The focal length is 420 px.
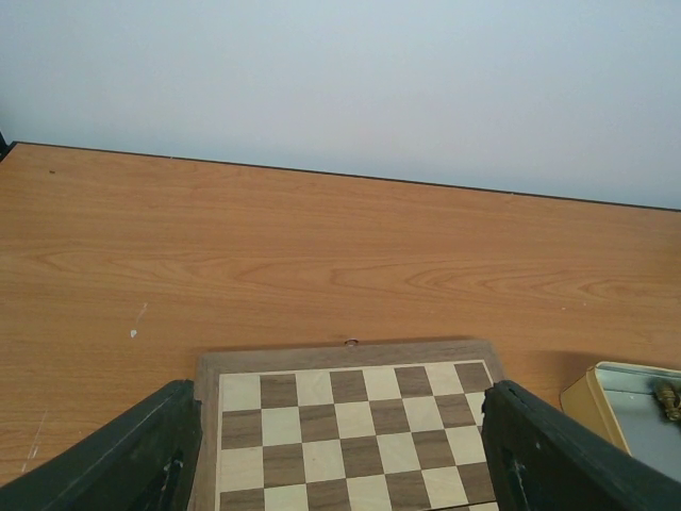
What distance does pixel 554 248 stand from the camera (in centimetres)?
59.2

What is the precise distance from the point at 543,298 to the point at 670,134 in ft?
1.229

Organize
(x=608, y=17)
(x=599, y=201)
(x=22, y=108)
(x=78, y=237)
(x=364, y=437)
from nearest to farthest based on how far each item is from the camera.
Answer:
(x=364, y=437)
(x=78, y=237)
(x=608, y=17)
(x=22, y=108)
(x=599, y=201)

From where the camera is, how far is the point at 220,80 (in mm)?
532

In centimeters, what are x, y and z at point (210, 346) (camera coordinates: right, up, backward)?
(-12.1, -8.6, -39.6)

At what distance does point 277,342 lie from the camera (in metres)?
0.412

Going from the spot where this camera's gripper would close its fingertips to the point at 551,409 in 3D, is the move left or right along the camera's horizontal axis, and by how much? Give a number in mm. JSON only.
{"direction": "right", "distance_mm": 37}

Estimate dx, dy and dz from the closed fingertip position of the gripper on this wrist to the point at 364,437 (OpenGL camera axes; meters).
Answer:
(0.021, -0.112, -0.243)

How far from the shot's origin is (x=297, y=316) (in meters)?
0.437

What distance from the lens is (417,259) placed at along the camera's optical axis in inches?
20.77

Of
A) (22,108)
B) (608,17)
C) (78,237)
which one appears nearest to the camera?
(78,237)

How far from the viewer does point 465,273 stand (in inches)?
20.69

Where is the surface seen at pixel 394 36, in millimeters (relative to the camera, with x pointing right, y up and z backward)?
(70, 268, -505)

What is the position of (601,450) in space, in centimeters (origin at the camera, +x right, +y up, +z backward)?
(3.9, -2.8, -6.0)

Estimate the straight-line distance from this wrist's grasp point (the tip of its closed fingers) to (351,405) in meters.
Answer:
0.276

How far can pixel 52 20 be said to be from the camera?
0.469 m

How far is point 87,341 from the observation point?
14.92 inches

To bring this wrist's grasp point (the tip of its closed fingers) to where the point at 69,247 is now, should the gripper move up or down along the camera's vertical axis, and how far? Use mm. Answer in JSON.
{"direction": "up", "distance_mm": 45}

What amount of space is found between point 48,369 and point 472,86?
0.580m

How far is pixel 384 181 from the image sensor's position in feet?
2.081

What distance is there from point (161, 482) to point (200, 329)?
344 millimetres

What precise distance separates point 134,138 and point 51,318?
0.301 metres

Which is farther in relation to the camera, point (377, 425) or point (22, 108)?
point (22, 108)

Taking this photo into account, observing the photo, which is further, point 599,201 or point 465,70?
point 599,201

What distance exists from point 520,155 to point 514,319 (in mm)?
297

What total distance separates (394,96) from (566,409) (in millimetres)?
427

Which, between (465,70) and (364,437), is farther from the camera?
(465,70)
